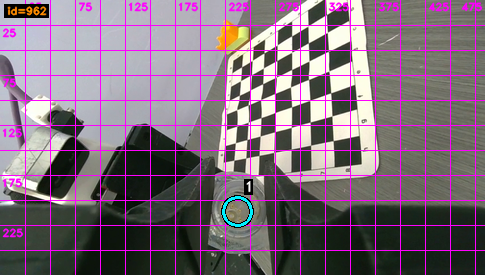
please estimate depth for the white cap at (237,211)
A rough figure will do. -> 0.15 m.
